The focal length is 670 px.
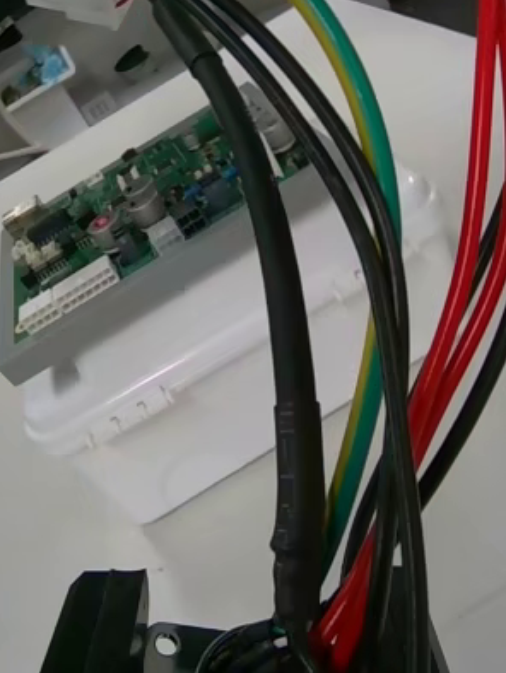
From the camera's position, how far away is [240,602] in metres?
0.355

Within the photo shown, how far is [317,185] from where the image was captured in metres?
0.324

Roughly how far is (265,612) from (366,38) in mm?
726

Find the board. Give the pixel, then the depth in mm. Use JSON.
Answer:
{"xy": [146, 216], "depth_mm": 349}

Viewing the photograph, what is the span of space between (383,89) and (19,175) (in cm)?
61.8

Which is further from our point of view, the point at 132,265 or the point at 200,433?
the point at 200,433

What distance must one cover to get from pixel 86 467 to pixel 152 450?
3.7cm

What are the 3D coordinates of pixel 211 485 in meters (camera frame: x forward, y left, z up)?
(0.412, 0.025, -0.090)

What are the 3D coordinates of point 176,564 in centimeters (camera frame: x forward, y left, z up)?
(39.0, 4.3, -12.9)

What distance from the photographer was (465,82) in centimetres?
63.6

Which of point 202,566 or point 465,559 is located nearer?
point 465,559

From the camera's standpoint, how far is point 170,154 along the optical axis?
413 millimetres

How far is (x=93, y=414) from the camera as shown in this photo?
345 mm

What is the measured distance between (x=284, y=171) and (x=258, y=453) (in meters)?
0.169

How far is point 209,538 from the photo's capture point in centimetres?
39.2

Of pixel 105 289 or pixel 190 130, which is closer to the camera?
pixel 105 289

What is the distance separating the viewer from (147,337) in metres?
0.339

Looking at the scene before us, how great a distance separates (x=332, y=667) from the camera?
8.9cm
